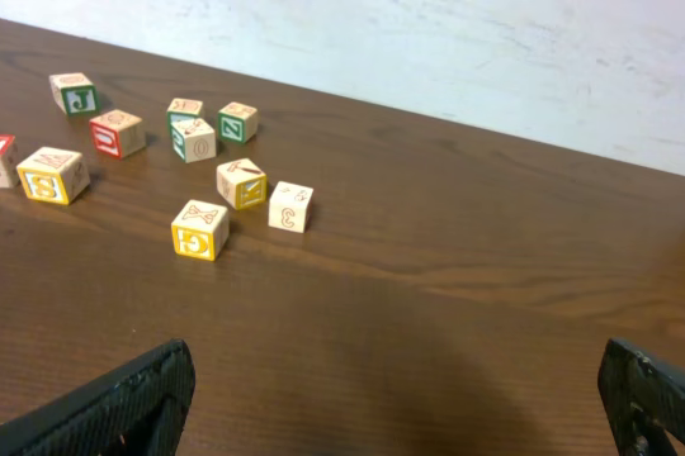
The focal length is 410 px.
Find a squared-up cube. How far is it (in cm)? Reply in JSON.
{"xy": [199, 227], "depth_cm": 29.1}
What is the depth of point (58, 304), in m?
0.26
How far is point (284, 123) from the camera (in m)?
0.49
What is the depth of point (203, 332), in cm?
26.2
